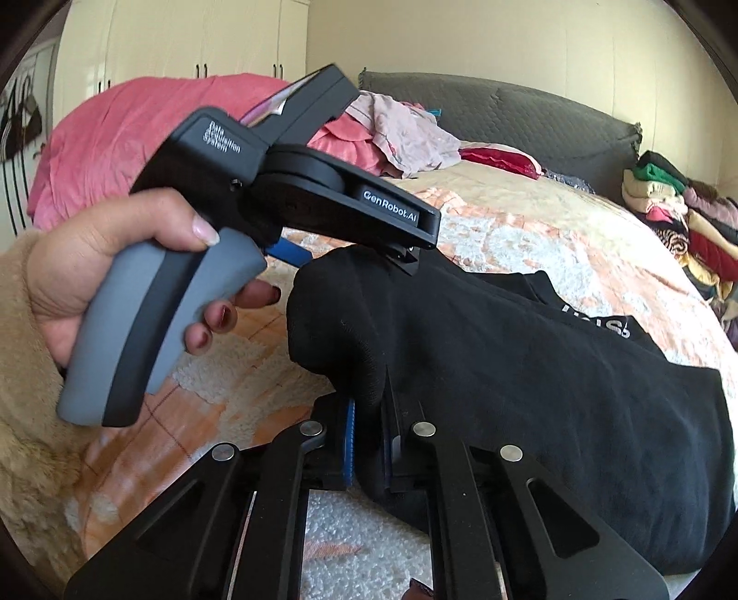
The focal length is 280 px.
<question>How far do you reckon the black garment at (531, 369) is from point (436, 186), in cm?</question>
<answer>62.9</answer>
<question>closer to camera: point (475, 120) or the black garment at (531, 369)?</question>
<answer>black garment at (531, 369)</answer>
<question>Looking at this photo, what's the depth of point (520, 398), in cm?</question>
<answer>13.5</answer>
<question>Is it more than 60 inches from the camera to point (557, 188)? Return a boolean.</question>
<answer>False</answer>
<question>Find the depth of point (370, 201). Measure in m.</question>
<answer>0.110</answer>
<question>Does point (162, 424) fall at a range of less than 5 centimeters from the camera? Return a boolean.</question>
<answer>False</answer>
